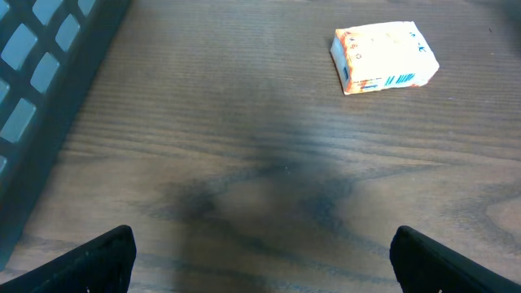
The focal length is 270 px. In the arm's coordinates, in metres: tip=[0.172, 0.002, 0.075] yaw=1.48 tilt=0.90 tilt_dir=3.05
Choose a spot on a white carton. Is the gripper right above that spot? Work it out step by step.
White carton: at (383, 54)
Spot straight below the gripper: (259, 254)
Error right in the picture ≈ 0.096 m
Error up in the picture ≈ 0.146 m
Picture right, in the arm's axes = (cos(yaw), sin(yaw)) = (cos(1.48), sin(1.48)) = (0.091, 0.996)
Picture up, in the arm's axes = (-sin(yaw), cos(yaw)) = (-0.996, 0.091)
Move = error right × picture right + error up × picture up = 0.096 × (0.091, 0.996) + 0.146 × (-0.996, 0.091) = (-0.137, 0.109) m
Target = tip + move = (0.172, 0.002) + (-0.137, 0.109) = (0.035, 0.111) m
Distance to move = √((-0.137)² + 0.109²) = 0.175 m
Lined up (within 0.02 m)? 0.175 ≥ 0.02, so no
